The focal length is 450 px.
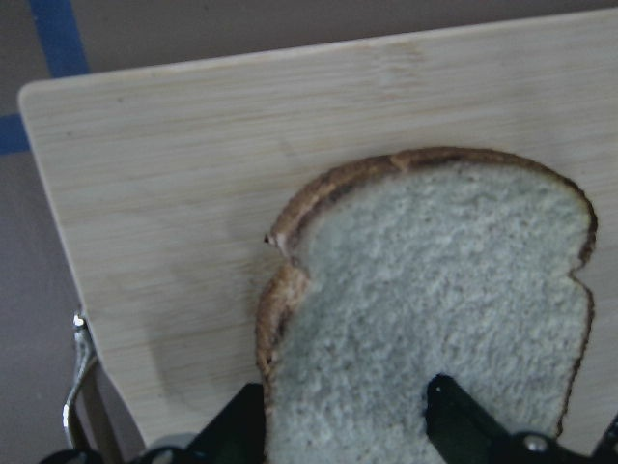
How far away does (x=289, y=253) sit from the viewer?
0.386 feet

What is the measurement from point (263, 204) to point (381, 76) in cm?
4.7

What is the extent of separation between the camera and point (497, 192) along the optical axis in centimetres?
12.1

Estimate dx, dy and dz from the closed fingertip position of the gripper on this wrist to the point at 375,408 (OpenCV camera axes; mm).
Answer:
(7, -7, -29)

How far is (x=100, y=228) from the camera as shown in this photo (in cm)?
11.8

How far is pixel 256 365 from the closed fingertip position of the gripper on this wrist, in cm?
4.0

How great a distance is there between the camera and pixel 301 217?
0.383 feet

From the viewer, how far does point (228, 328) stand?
13.3cm

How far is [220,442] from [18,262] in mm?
80

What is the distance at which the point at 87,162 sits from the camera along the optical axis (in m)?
0.113

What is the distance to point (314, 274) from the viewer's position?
0.389ft

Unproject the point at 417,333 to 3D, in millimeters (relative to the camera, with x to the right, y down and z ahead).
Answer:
(30, 30, 129)

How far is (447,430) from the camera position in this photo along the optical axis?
12.2cm

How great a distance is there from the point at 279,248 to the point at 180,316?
37mm

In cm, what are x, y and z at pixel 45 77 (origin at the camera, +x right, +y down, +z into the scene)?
(-7.1, -4.0, 11.7)

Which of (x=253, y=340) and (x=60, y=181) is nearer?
(x=60, y=181)

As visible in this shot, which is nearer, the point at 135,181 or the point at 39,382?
the point at 135,181

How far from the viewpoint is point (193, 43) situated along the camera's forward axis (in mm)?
121

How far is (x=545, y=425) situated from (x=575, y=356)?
2.6 centimetres

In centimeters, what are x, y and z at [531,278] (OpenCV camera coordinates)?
(6.4, 1.5, 13.1)

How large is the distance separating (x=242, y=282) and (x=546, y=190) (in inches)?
3.50

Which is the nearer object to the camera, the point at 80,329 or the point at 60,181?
the point at 60,181

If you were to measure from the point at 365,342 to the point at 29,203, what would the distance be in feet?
0.337

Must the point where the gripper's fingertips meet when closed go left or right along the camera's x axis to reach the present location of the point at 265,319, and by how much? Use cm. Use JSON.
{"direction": "left", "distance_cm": 2.4}
